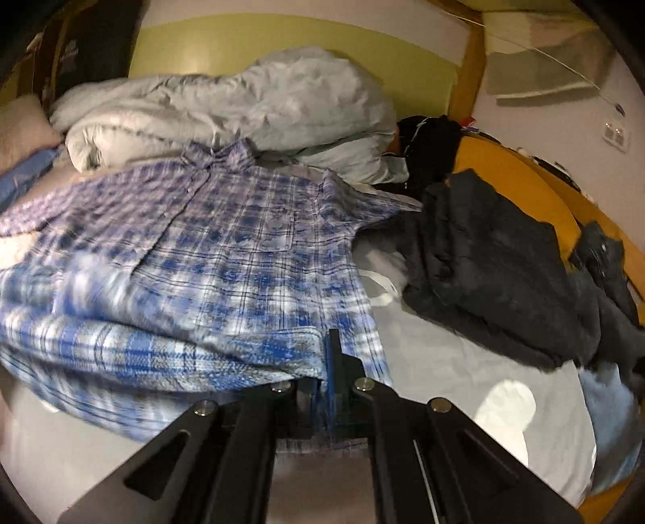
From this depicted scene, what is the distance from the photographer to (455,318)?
9.35 inches

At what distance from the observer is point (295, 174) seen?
0.556 m

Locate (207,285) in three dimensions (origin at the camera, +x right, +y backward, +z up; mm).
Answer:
(-125, -253, -14)

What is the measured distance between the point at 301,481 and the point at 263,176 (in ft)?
1.802

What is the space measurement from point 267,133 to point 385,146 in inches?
12.65

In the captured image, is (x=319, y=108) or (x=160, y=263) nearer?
(x=160, y=263)

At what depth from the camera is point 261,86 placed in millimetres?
525

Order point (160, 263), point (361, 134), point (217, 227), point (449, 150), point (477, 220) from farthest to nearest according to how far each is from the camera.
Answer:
point (449, 150), point (361, 134), point (217, 227), point (160, 263), point (477, 220)

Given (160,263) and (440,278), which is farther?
(160,263)

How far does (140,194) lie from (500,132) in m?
1.177

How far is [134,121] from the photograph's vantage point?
0.429m

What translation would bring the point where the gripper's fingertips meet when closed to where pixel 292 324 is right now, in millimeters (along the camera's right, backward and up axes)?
(-28, -106, -14)

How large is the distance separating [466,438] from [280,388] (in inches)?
2.53

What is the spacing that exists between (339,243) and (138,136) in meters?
0.619

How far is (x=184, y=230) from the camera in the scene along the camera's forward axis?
0.322 m

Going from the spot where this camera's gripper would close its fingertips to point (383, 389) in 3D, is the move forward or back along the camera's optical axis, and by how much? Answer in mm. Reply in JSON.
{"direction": "back", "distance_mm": 51}

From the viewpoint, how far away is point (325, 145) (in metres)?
0.574

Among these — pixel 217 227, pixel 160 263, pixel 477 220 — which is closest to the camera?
pixel 477 220

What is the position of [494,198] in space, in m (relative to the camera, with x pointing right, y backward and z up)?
(0.206, -0.229, 0.088)

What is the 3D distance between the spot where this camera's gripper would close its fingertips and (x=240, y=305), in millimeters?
139

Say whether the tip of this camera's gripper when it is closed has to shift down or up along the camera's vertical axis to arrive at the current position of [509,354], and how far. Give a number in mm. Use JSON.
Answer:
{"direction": "down", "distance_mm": 63}

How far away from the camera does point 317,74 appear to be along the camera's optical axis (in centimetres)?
48.0

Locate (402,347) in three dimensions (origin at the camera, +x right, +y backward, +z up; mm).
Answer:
(83, -231, -75)

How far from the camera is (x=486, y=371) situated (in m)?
0.213

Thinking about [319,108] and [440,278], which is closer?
[440,278]

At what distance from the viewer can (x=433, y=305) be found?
0.788ft

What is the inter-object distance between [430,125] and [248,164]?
2.105 feet
